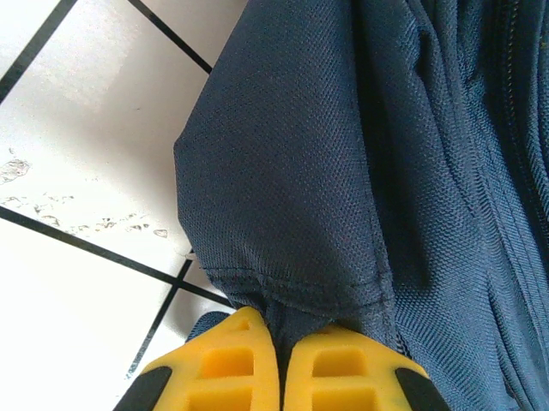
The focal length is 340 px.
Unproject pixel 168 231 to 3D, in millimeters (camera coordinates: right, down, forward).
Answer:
(-51, 12, 166)

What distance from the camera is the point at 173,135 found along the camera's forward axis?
161 mm

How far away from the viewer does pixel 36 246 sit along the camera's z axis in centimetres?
13.2

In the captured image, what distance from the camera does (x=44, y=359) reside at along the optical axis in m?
0.138

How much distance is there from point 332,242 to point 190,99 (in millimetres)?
122

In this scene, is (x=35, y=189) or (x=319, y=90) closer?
(x=319, y=90)

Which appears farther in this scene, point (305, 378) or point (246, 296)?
point (246, 296)

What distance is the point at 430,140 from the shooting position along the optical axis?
0.279 feet

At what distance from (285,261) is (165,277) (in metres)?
0.108

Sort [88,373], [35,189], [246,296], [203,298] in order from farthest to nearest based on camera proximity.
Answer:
[203,298] > [88,373] > [35,189] > [246,296]

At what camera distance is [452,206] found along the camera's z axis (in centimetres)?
8.5

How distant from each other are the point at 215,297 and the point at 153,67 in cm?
12.0

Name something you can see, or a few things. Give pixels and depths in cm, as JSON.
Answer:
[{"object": "navy fabric", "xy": [326, 171], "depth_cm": 7.2}]

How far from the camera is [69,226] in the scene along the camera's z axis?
5.44 inches

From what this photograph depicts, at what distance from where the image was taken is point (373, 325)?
0.075 metres

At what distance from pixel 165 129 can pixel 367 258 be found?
12.1cm

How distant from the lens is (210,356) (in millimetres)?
70

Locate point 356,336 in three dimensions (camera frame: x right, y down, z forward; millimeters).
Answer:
(19, 29, 76)
